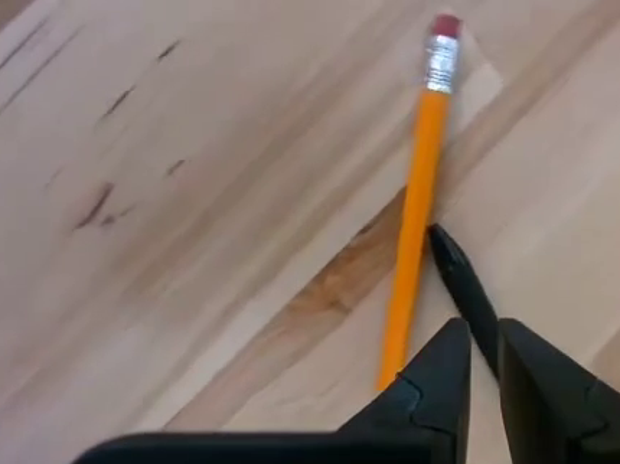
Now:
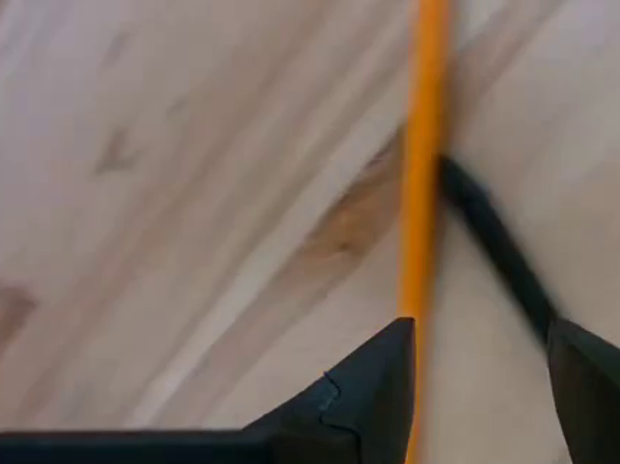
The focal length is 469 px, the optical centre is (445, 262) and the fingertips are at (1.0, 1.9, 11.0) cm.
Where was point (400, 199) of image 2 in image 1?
[395, 256]
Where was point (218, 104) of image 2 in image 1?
[220, 169]
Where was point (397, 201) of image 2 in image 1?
[390, 259]
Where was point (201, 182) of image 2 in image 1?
[193, 241]
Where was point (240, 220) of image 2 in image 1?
[232, 278]
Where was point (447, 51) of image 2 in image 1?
[440, 139]
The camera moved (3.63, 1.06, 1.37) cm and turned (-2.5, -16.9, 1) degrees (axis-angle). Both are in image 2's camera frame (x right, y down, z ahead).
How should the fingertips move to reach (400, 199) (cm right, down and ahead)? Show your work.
In image 1: (395, 256)
Lens distortion: small
Corrected for the turn = (395, 256) rotated by (2.5, 16.9, -1) degrees = (534, 235)
Shift in x = 534 − 400 = 134 px
Pixels from centre = 534 − 445 = 89 px
Depth = (focal length × move right − pixels from centre × move ahead) ÷ shift = (469 × 3.63 − 89 × 1.37) ÷ 134 = (1702.47 − 121.93) ÷ 134 = 1580.54 ÷ 134 = 11.8 cm
Right of the camera = (x − centre x) × depth ÷ focal length = (400 − 445) × 11.8 ÷ 469 = -1.1 cm
Down from the camera = (y − centre y) × depth ÷ focal length = (199 − 262) × 11.8 ÷ 469 = -1.6 cm
Offset = (right, down, depth) − fingertips = (-1.1, -1.6, 11.8) − (1.0, 1.9, 11.0) = (-2.1, -3.5, 0.8) cm
Would the fingertips close on that exact spot? no
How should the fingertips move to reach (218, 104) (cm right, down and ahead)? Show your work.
In image 1: (220, 169)
Lens distortion: small
Corrected for the turn = (220, 169) rotated by (2.5, 16.9, -1) degrees = (370, 159)
Shift in x = 370 − 218 = 152 px
Pixels from centre = 370 − 445 = -75 px
Depth = (focal length × move right − pixels from centre × move ahead) ÷ shift = (469 × 3.63 − (-75) × 1.37) ÷ 152 = (1702.47 − (-102.75)) ÷ 152 = 1805.22 ÷ 152 = 11.9 cm
Right of the camera = (x − centre x) × depth ÷ focal length = (218 − 445) × 11.9 ÷ 469 = -5.8 cm
Down from the camera = (y − centre y) × depth ÷ focal length = (104 − 262) × 11.9 ÷ 469 = -4.0 cm
Offset = (right, down, depth) − fingertips = (-5.8, -4.0, 11.9) − (1.0, 1.9, 11.0) = (-6.8, -5.9, 0.9) cm
Would the fingertips close on that exact spot? no
